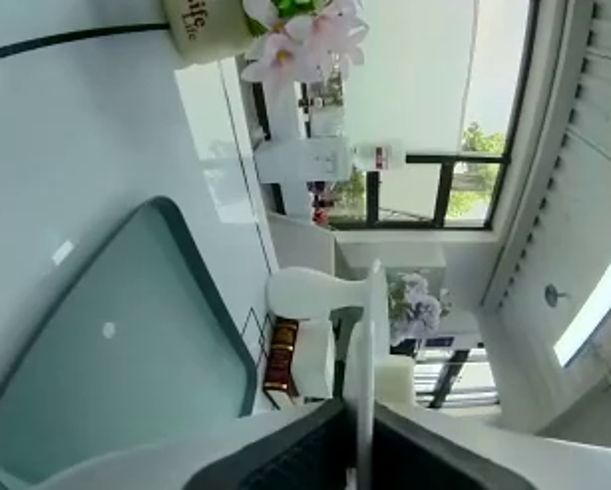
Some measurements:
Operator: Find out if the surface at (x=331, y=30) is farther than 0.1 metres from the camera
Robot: yes
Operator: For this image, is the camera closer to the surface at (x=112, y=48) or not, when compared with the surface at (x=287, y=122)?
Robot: yes
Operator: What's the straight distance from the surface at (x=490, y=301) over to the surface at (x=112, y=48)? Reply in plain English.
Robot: Straight-line distance, the surface at (x=490, y=301) to the surface at (x=112, y=48): 4.45 metres.
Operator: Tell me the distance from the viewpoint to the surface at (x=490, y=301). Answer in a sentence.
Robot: The depth of the surface at (x=490, y=301) is 3.62 metres.
